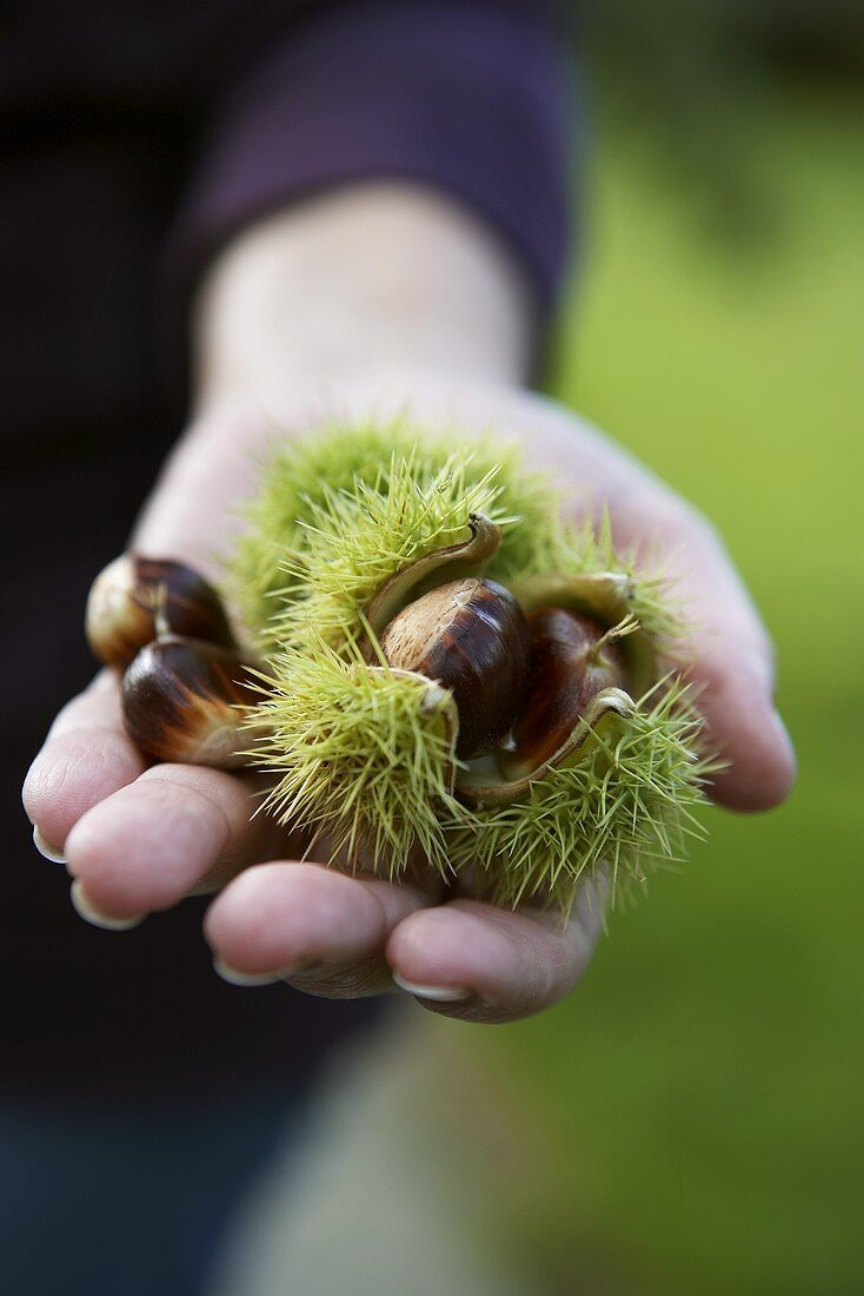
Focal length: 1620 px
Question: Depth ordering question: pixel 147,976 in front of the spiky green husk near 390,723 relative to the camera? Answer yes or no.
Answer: no

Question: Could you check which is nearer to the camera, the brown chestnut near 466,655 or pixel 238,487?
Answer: brown chestnut near 466,655

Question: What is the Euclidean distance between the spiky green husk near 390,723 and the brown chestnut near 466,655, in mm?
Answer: 15

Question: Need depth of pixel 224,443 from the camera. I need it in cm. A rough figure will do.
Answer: 30

